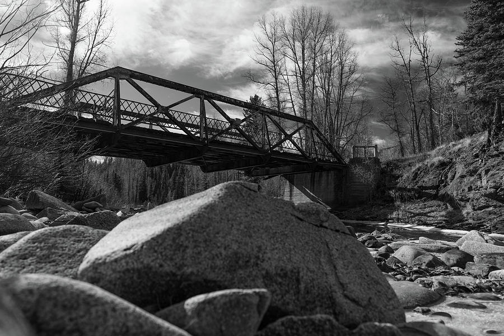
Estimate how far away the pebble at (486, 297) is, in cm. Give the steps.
Edges: (467, 296), (502, 297)
Physical size: about 37.0 cm
Size in pixels = sqrt((502 - 467)^2 + (297 - 296)^2) = 35 px
Focal length: about 340 px
Depth = focal length * physical size / size in pixels = 340 * 37.0 / 35 = 359.4 cm
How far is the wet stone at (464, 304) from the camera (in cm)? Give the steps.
Edges: (447, 304), (486, 306)
Physical size: about 38.6 cm
Size in pixels = sqrt((486 - 447)^2 + (306 - 304)^2) = 39 px
Depth = focal length * physical size / size in pixels = 340 * 38.6 / 39 = 336.5 cm
